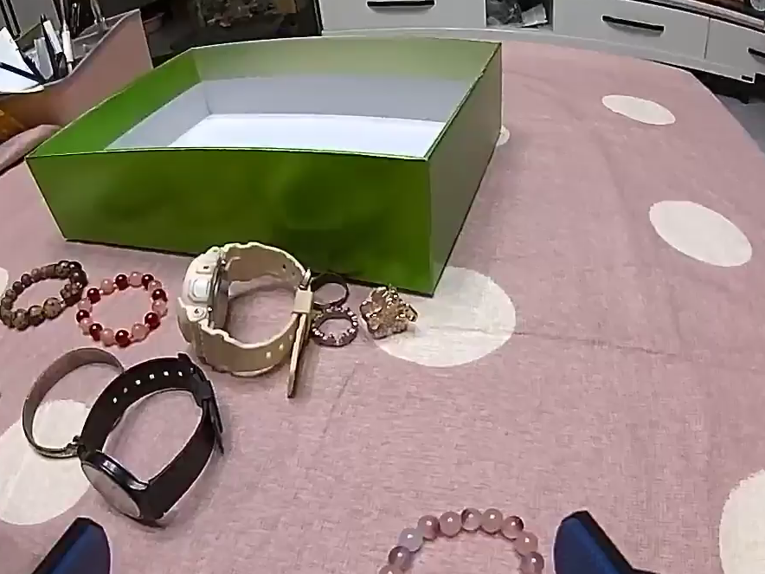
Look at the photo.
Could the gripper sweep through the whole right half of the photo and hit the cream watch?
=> no
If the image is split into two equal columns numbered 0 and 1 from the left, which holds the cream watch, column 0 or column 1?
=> column 0
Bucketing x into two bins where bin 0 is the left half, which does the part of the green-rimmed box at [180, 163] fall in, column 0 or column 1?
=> column 0
